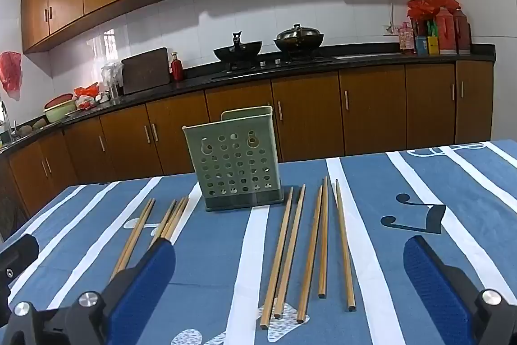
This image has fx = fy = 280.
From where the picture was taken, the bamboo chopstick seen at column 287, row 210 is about 40.6cm away.
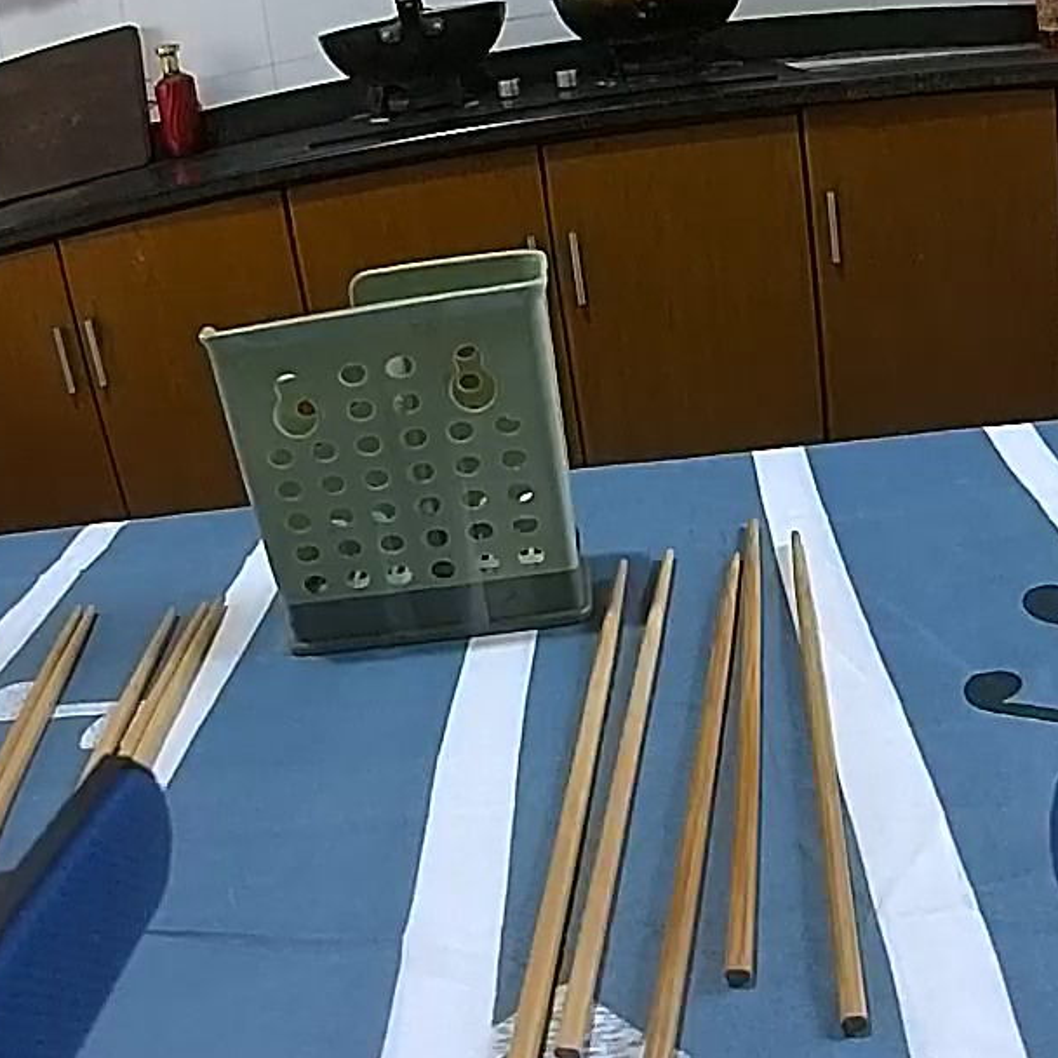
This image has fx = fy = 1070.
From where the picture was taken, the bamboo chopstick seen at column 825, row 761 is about 33.0cm away.
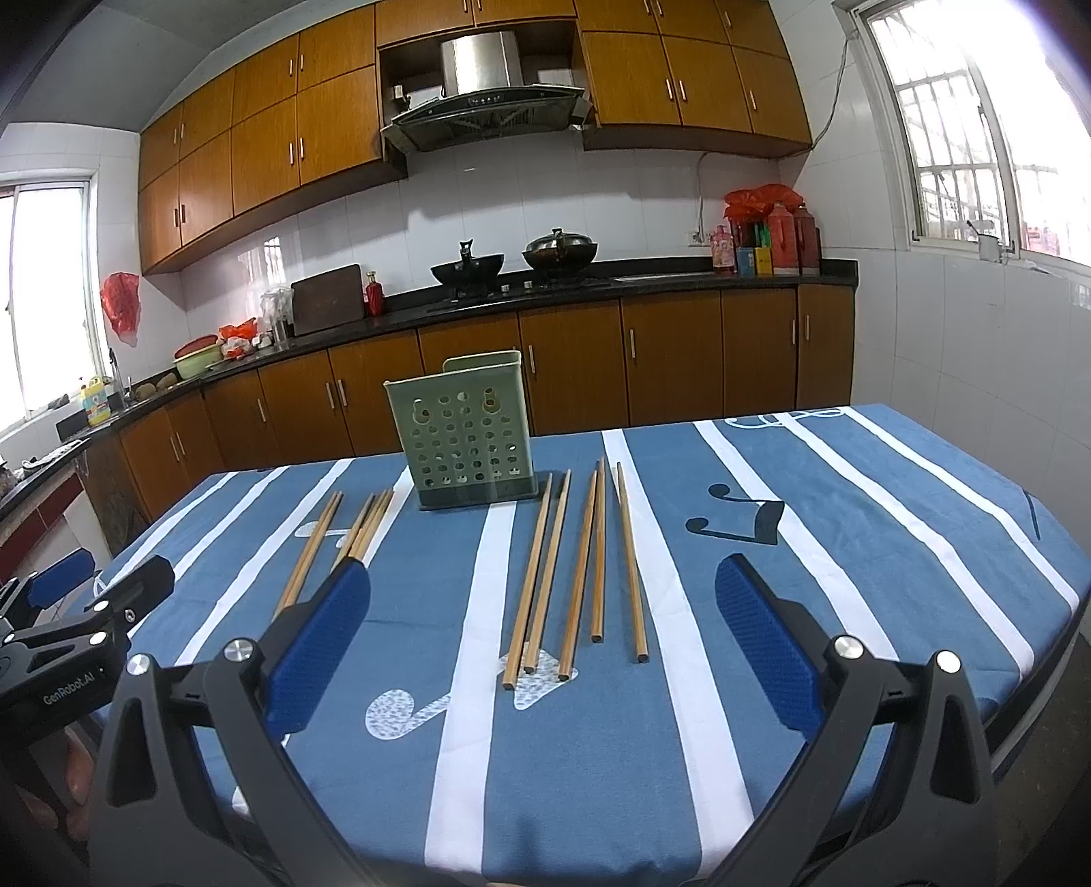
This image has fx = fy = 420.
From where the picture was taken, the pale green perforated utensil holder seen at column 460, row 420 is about 39.9cm away.
